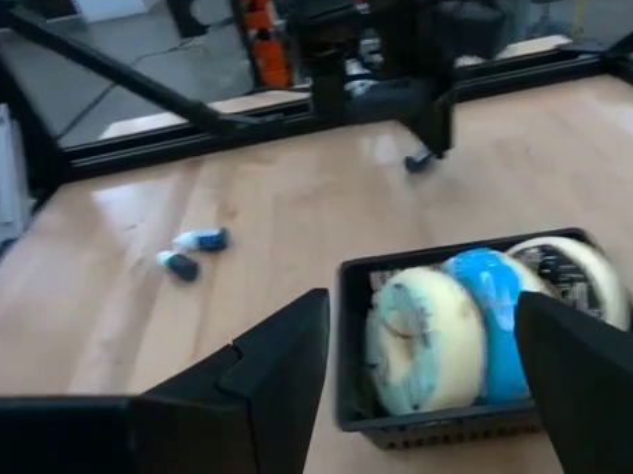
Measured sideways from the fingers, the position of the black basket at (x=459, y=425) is 2.6 cm right.
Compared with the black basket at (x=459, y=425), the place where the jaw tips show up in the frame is higher.
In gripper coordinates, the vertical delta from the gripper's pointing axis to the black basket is 9.8 cm down.
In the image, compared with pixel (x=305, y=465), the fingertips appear higher.
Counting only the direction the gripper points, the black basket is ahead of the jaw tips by 6.3 cm.
